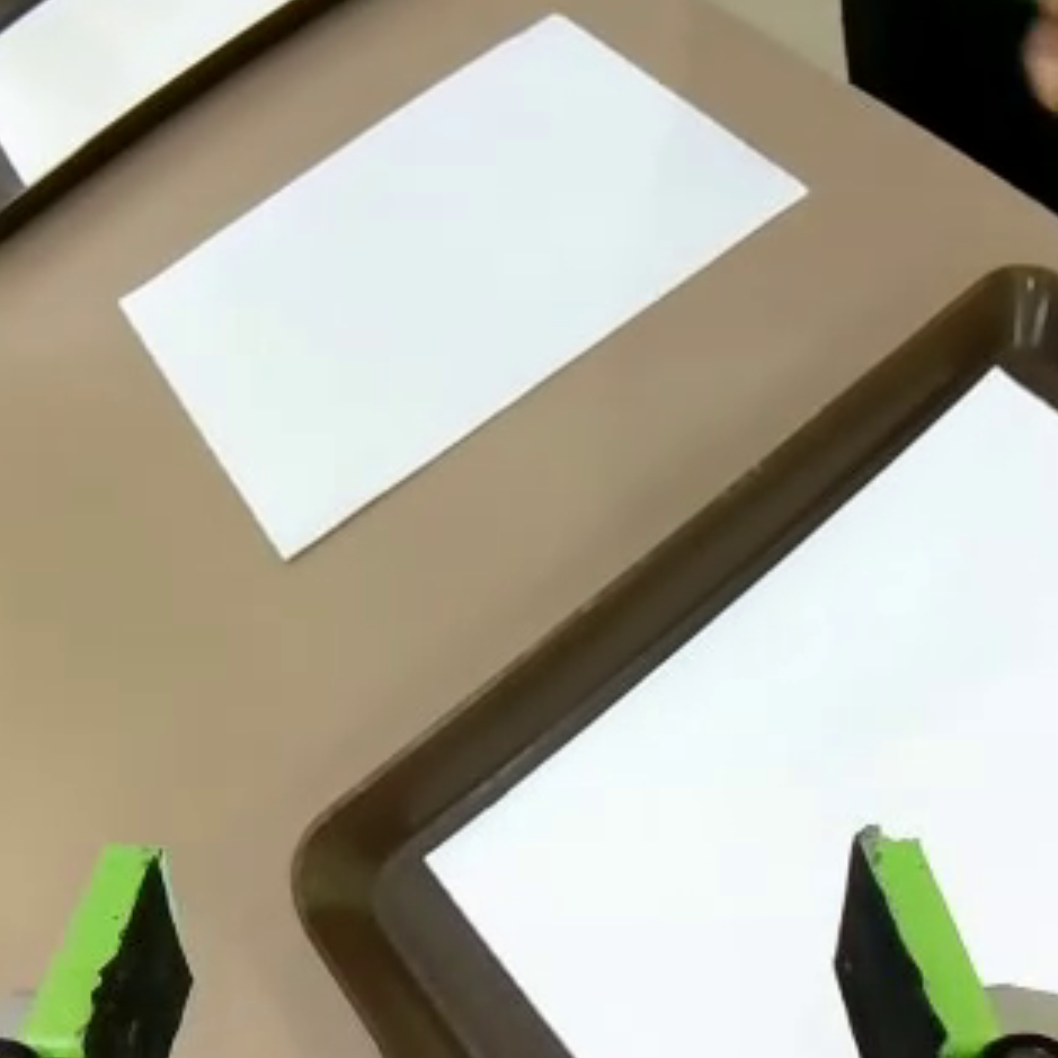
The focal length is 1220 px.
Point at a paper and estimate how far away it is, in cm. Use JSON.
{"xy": [471, 245], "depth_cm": 58.6}
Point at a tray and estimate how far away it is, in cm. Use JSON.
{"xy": [441, 1005], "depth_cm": 40.0}
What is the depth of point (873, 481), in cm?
45.8
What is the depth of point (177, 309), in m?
0.621
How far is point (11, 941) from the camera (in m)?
0.465
